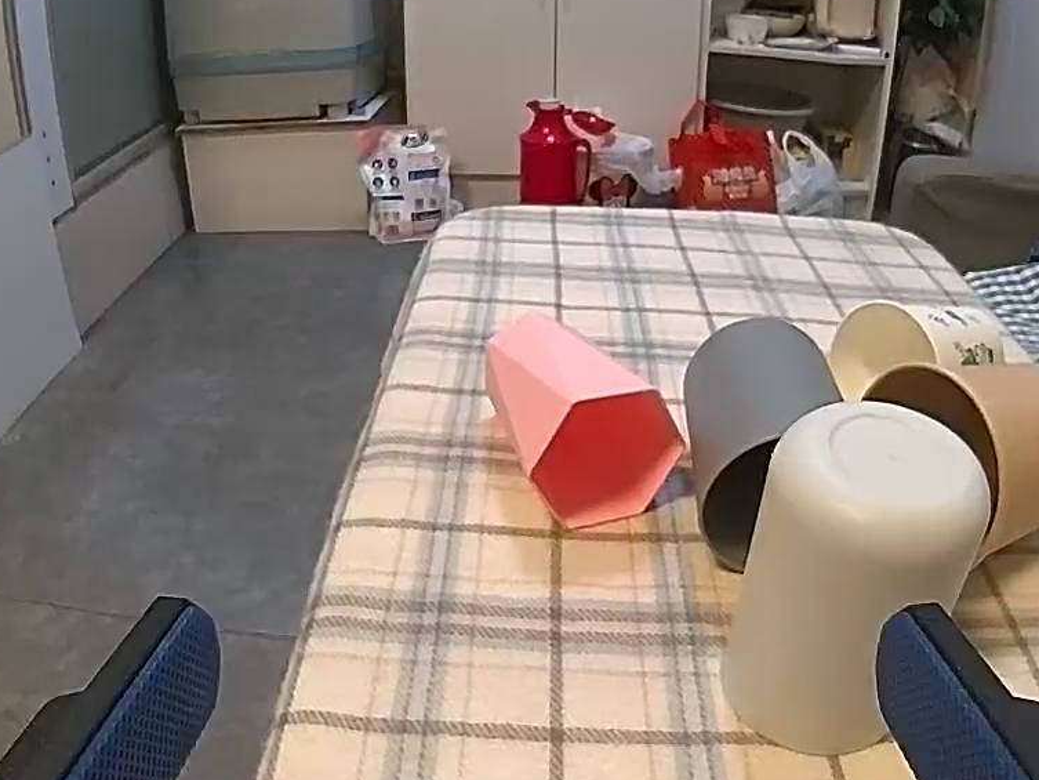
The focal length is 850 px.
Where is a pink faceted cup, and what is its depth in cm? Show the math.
Pixel: (577, 434)
Edge pixels: (516, 450), (643, 377)
Apparent span = √((643 − 516)² + (450 − 377)²) = 146 px
True span ≈ 5.8 cm
Depth = focal length × true span ÷ apparent span = 850 × 5.8 ÷ 146 = 33.8 cm
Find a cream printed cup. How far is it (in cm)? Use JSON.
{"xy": [923, 337], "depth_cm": 37.0}
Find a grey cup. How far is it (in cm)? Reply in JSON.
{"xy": [748, 427], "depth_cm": 30.9}
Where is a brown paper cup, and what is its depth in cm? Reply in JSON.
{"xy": [1006, 449], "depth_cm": 27.8}
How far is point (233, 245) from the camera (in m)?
1.918
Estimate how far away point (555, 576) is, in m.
0.327
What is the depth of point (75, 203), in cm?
148.8
